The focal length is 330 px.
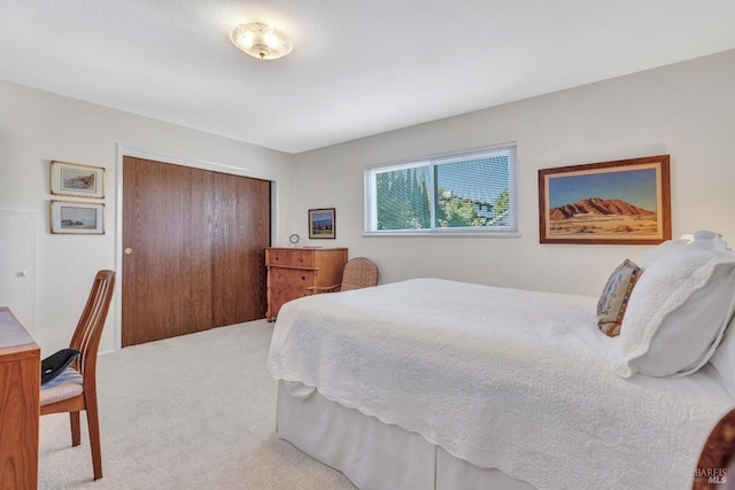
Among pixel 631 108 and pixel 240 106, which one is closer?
pixel 631 108

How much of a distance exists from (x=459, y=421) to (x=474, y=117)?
10.0 feet

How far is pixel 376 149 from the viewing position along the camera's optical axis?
4.20m

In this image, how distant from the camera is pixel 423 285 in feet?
8.62

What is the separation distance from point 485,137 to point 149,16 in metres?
2.86

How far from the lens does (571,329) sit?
1.38 metres

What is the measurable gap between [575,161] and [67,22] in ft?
12.5

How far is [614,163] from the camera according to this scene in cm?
269

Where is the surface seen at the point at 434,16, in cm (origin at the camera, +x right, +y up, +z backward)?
(40, 136, -196)

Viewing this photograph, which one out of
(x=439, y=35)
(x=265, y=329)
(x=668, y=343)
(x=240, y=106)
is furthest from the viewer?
(x=265, y=329)

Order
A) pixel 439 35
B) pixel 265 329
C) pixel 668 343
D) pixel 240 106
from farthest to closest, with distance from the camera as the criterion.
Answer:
1. pixel 265 329
2. pixel 240 106
3. pixel 439 35
4. pixel 668 343

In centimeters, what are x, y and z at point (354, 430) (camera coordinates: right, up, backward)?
(-6, -88, -156)

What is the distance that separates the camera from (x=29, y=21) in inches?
78.5

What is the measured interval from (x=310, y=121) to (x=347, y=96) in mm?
769

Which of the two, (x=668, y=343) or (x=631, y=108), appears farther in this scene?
(x=631, y=108)

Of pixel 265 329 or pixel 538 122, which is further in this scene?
pixel 265 329

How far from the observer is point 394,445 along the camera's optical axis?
1.41 meters

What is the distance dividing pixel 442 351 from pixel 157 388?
2.39 meters

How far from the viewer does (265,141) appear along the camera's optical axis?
14.8 ft

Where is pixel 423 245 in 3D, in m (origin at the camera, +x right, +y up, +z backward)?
(0.64, 0.00, -3.78)

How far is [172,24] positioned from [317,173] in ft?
9.44

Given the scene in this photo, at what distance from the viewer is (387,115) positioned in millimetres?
3520

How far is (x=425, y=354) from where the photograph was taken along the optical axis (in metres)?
1.33
